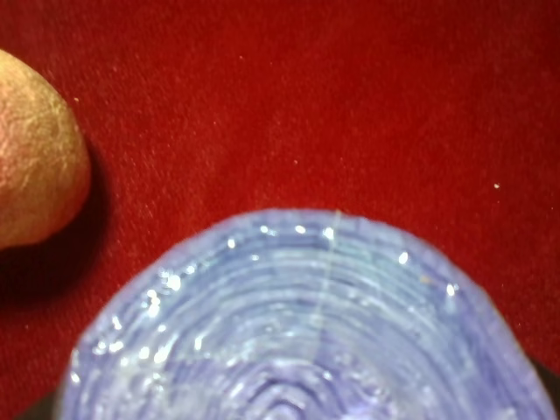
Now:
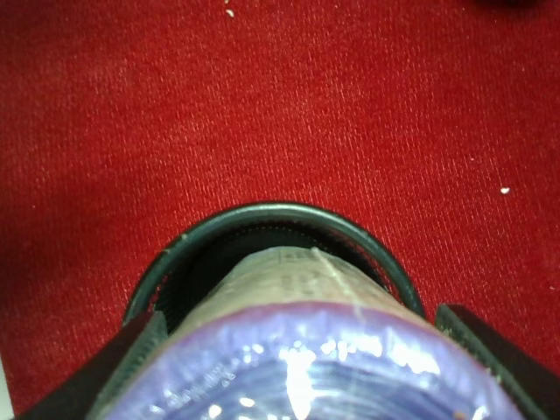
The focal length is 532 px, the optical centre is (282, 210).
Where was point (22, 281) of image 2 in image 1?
out of view
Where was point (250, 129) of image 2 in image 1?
out of view
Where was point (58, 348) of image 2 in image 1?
out of view
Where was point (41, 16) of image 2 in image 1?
out of view
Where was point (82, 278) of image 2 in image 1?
out of view
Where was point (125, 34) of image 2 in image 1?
out of view
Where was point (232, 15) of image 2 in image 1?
out of view
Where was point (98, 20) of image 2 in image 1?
out of view
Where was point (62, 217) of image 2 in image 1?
out of view
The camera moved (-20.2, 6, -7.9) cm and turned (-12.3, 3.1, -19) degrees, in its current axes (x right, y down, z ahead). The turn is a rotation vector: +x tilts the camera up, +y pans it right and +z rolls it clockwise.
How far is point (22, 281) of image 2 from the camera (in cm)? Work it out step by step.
In image 1: out of view, so can't triangulate
Estimated depth ≈ 24.1 cm
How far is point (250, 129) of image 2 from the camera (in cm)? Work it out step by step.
In image 1: out of view, so can't triangulate
Estimated depth ≈ 25.1 cm
